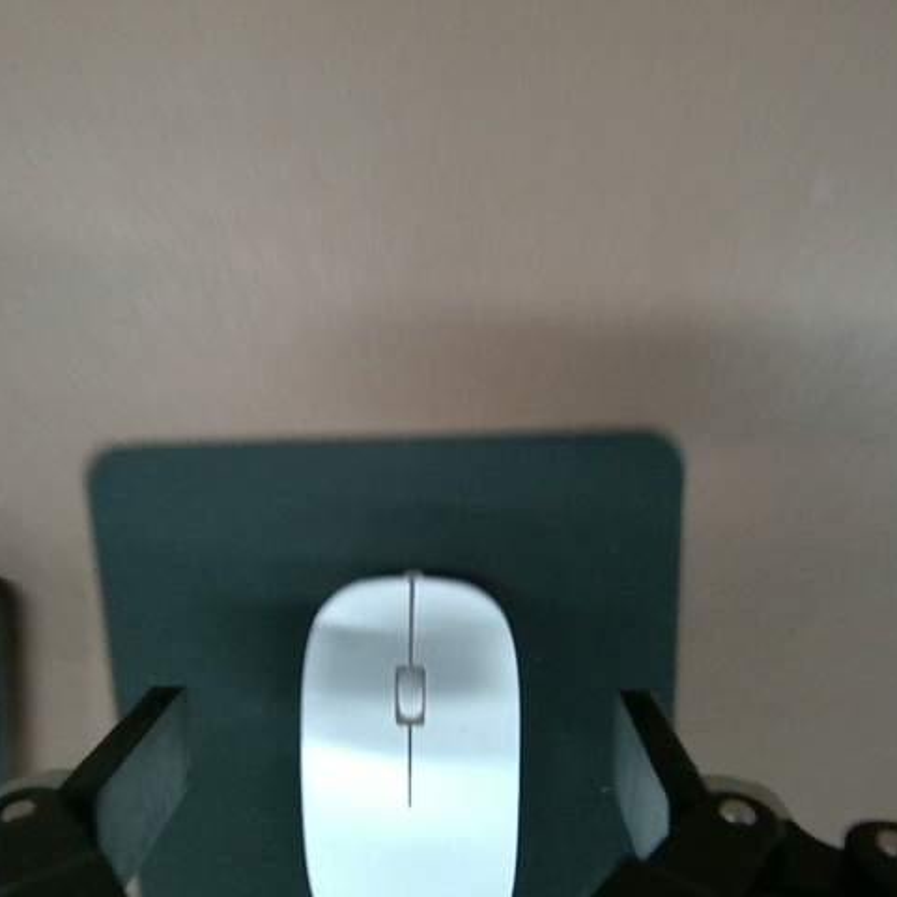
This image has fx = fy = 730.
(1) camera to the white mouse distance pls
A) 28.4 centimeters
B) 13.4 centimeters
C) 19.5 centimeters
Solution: C
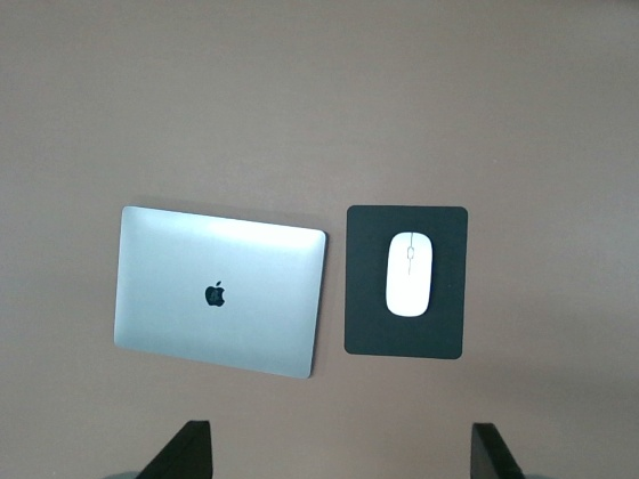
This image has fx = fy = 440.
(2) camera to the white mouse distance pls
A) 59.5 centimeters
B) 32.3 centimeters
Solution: A
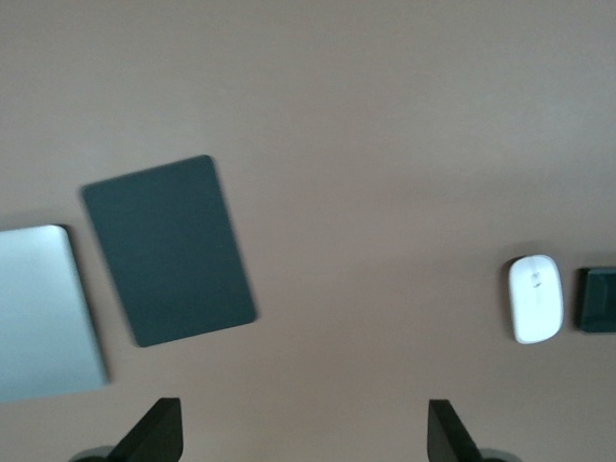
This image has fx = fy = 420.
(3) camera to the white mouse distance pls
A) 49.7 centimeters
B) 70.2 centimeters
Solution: A
